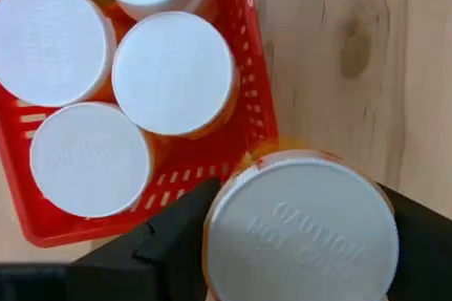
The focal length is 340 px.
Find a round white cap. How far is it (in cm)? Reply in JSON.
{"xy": [174, 85], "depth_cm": 12.2}
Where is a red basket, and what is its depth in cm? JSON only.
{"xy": [54, 229], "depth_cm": 14.4}
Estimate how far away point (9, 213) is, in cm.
19.8
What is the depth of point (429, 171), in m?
0.207
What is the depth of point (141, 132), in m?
0.126
